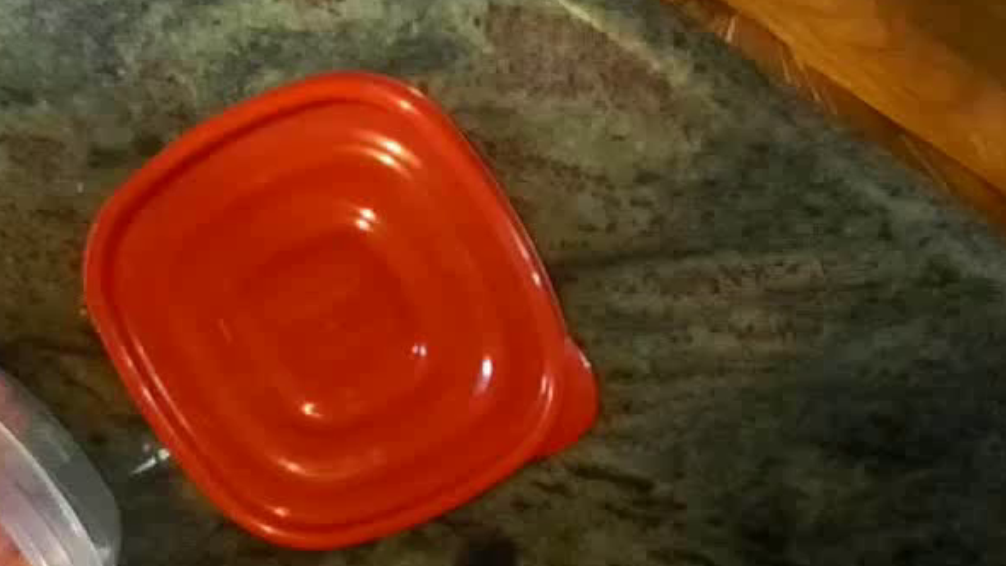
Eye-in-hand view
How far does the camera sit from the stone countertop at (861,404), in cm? 44.5
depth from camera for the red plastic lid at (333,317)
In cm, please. 45.0
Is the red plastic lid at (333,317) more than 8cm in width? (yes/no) yes
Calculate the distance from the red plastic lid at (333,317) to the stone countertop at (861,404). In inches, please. 7.5
